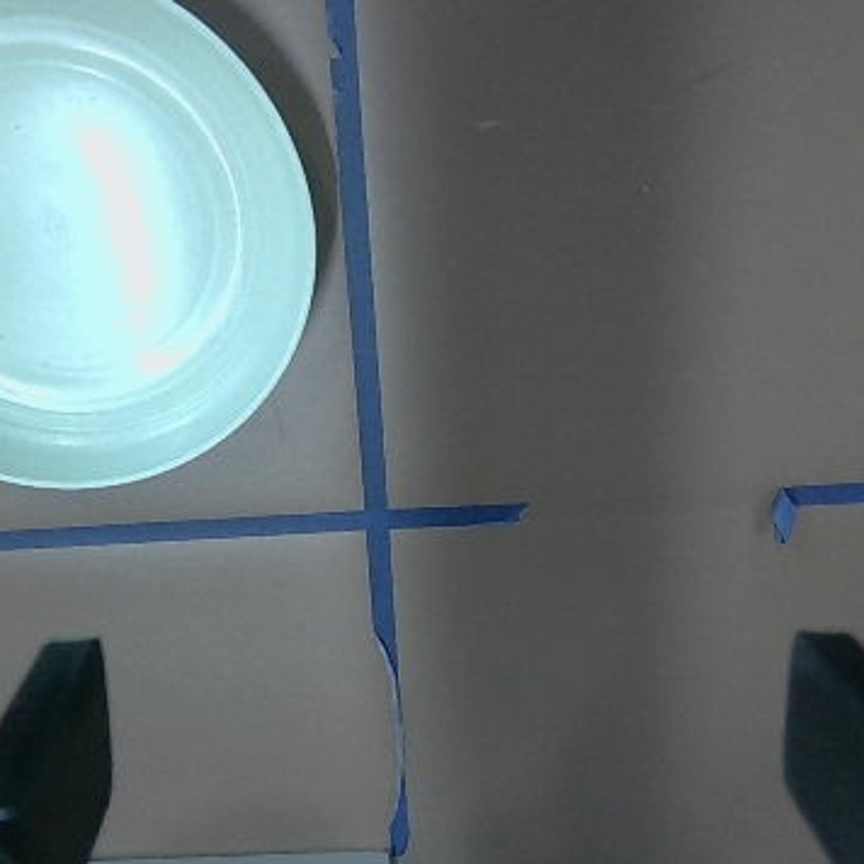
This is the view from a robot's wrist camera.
To have my jaws aim straight at the plate seen at (40, 207), which way in my camera view: up or down? Format: JSON -> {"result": "up"}
In the photo, does the plate seen at (40, 207) appear to the left of the hand? Format: JSON -> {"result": true}
Determine the axial distance between the fingertips and the plate seen at (40, 207). (in inches) Format: JSON -> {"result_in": 10.6}
